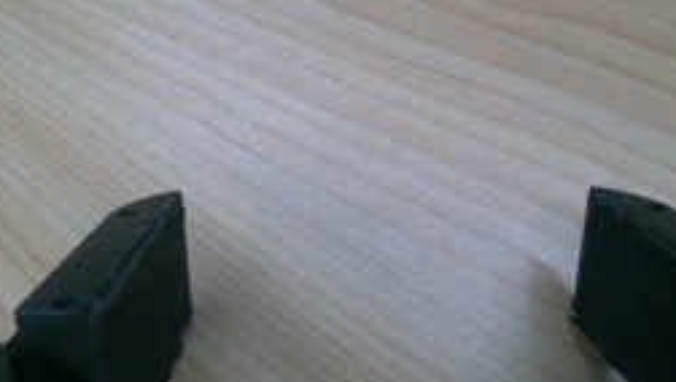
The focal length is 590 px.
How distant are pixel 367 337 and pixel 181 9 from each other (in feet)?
0.30

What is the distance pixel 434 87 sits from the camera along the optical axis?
13.1 cm

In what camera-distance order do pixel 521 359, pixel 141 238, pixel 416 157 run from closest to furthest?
1. pixel 141 238
2. pixel 521 359
3. pixel 416 157

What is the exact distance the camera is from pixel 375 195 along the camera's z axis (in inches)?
4.63

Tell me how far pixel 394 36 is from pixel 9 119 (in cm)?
8.8

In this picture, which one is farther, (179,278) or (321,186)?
(321,186)

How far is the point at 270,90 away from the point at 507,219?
0.190ft

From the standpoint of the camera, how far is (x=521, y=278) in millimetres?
109

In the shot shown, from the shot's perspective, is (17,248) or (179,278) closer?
(179,278)

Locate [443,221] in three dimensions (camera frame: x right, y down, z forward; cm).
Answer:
(2.1, 0.6, 11.5)

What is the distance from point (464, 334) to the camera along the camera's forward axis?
10.3cm

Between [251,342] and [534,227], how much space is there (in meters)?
0.06

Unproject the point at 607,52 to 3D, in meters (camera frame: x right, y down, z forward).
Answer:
(0.063, -0.033, 0.137)

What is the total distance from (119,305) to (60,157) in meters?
0.07

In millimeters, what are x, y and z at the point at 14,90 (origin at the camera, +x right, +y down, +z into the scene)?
(-72, -23, 130)

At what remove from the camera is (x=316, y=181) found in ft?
0.39

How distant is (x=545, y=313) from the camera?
10.6 centimetres

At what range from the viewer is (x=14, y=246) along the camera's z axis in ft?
0.37

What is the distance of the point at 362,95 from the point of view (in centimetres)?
13.0

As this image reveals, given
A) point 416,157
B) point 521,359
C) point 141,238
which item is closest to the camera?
point 141,238

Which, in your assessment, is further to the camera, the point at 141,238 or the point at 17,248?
the point at 17,248

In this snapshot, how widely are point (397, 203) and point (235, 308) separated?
37 millimetres

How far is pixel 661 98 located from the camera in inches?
5.11
